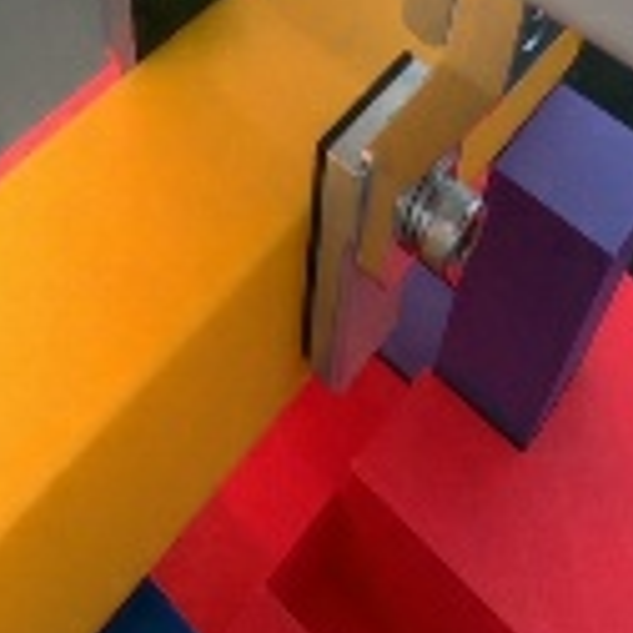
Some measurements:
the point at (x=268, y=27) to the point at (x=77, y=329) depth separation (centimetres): 3.7
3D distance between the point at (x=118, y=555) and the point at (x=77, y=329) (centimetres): 2.6
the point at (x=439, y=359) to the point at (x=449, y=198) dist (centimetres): 10.8
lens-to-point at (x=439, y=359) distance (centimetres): 21.7
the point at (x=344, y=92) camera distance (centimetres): 13.1
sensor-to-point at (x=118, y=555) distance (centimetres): 10.9
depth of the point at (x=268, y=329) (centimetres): 12.2
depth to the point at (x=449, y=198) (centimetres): 11.2
